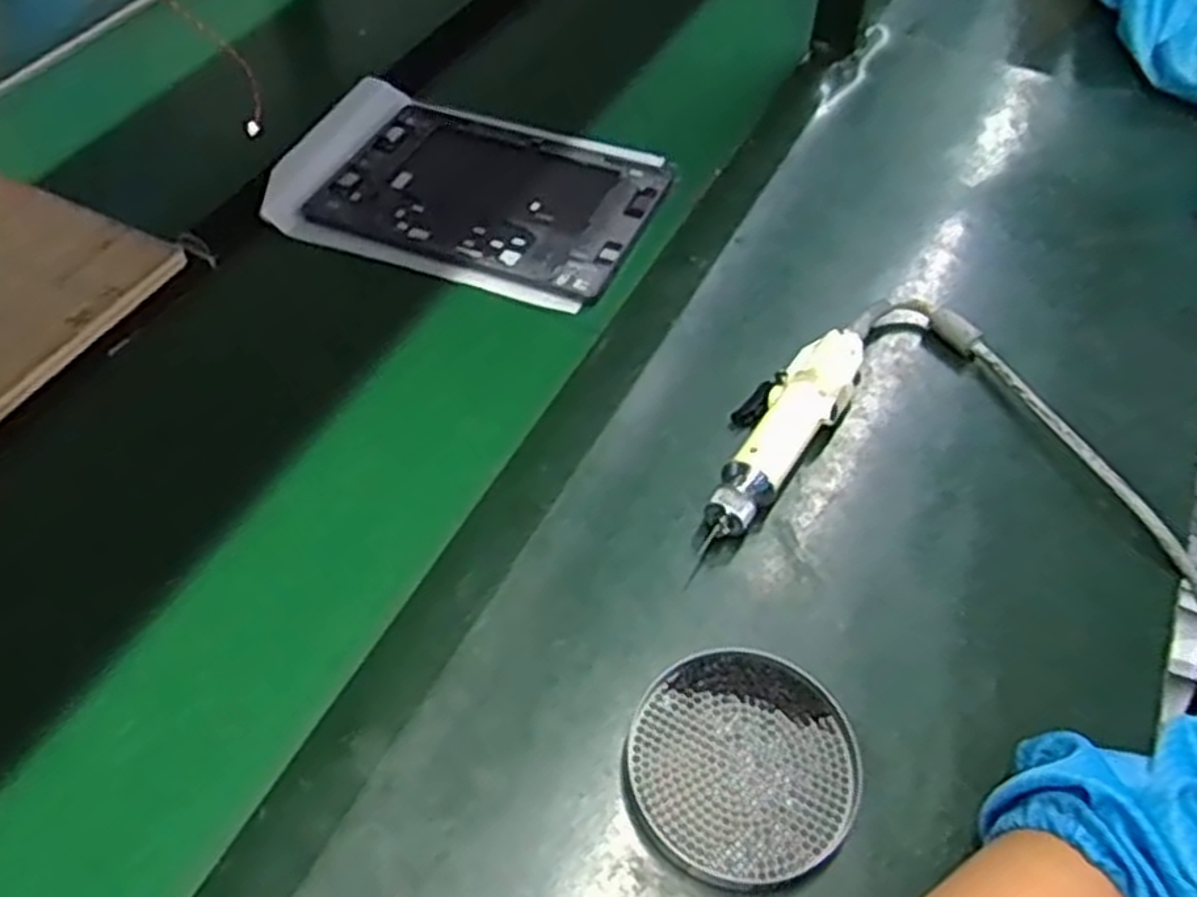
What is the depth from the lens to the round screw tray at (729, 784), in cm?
47.7
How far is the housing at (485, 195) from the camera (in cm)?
75.9
